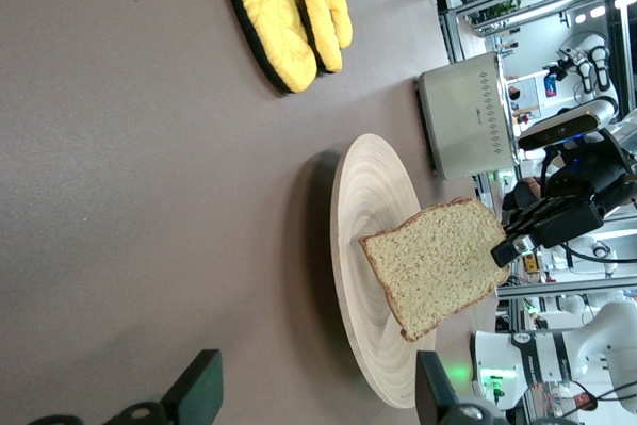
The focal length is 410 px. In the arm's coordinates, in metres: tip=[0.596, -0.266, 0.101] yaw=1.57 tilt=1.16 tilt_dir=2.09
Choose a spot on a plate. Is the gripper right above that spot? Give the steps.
Plate: pixel (368, 199)
Where the gripper would land: (141, 385)
Error right in the picture ≈ 0.249 m
Error up in the picture ≈ 0.202 m
Picture right, in the arm's axes = (cos(yaw), sin(yaw)) = (cos(1.57), sin(1.57)) = (0.001, 1.000)
Picture up, in the arm's axes = (-sin(yaw), cos(yaw)) = (-1.000, 0.001)
Move = error right × picture right + error up × picture up = 0.249 × (0.001, 1.000) + 0.202 × (-1.000, 0.001) = (-0.202, 0.249) m
Target = tip + move = (0.596, -0.266) + (-0.202, 0.249) = (0.394, -0.017) m
Distance to move = √((-0.202)² + 0.249²) = 0.321 m
Lined up (within 0.02 m)? 0.321 ≥ 0.02, so no
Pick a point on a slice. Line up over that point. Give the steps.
Slice: pixel (437, 267)
Where the gripper would land: (141, 385)
Error right in the picture ≈ 0.292 m
Error up in the picture ≈ 0.122 m
Picture right, in the arm's axes = (cos(yaw), sin(yaw)) = (cos(1.57), sin(1.57)) = (0.001, 1.000)
Picture up, in the arm's axes = (-sin(yaw), cos(yaw)) = (-1.000, 0.001)
Move = error right × picture right + error up × picture up = 0.292 × (0.001, 1.000) + 0.122 × (-1.000, 0.001) = (-0.122, 0.292) m
Target = tip + move = (0.596, -0.266) + (-0.122, 0.292) = (0.474, 0.026) m
Distance to move = √((-0.122)² + 0.292²) = 0.316 m
Already lined up (within 0.02 m)? 0.316 ≥ 0.02, so no
